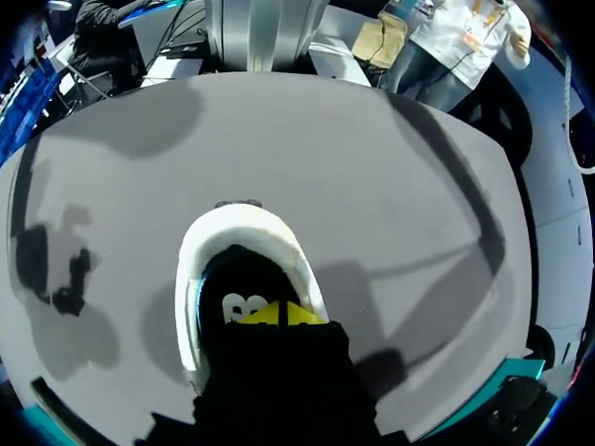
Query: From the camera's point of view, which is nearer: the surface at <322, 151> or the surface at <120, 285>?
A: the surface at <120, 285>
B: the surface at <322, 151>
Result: A
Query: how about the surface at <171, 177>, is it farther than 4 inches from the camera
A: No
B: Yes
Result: B
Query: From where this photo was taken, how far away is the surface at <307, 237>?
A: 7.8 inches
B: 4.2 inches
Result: A
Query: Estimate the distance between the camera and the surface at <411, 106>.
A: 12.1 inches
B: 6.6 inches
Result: A
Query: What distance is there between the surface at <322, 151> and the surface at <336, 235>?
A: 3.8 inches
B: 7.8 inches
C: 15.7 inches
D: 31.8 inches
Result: A
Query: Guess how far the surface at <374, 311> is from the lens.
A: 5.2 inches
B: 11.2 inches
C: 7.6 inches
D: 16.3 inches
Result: C
